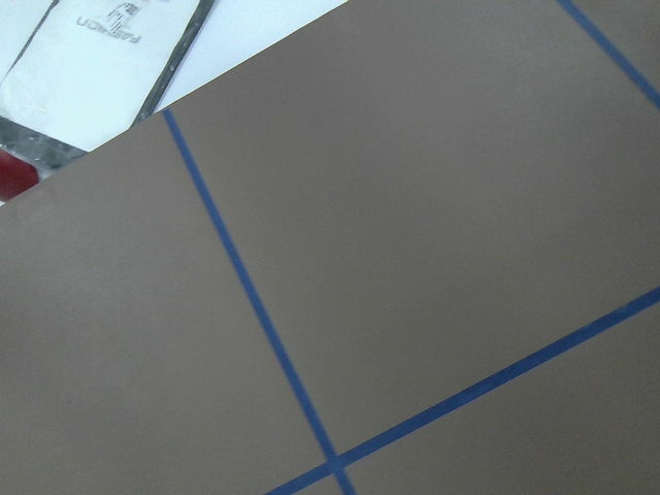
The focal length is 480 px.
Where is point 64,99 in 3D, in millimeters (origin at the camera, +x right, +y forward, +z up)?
(-370, 665, 210)

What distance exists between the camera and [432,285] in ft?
1.346

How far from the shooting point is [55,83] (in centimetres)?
67.7

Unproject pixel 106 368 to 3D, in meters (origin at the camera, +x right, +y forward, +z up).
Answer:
(-0.212, 0.454, -0.112)

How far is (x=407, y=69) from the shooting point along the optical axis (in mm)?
468

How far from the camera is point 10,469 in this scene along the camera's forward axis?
449mm

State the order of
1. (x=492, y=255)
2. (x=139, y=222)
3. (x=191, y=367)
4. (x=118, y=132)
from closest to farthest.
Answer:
(x=492, y=255) < (x=191, y=367) < (x=139, y=222) < (x=118, y=132)

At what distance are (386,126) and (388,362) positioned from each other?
219mm

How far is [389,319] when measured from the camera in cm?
41.1

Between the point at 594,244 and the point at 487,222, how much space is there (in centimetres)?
8.6

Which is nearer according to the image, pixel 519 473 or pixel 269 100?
pixel 519 473

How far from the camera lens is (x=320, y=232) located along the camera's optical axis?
0.444m

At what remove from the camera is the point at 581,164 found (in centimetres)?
41.0

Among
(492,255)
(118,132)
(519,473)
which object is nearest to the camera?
(519,473)

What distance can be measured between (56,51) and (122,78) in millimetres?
132

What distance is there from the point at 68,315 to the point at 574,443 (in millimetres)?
467

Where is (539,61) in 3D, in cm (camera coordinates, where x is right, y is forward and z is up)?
(19.3, 44.2, 17.5)

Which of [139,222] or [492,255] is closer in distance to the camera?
[492,255]

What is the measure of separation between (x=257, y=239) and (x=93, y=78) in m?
0.404

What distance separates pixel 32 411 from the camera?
459mm

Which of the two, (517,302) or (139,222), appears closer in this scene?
(517,302)

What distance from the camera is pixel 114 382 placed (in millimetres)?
449

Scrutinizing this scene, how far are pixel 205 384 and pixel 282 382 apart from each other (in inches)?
2.81
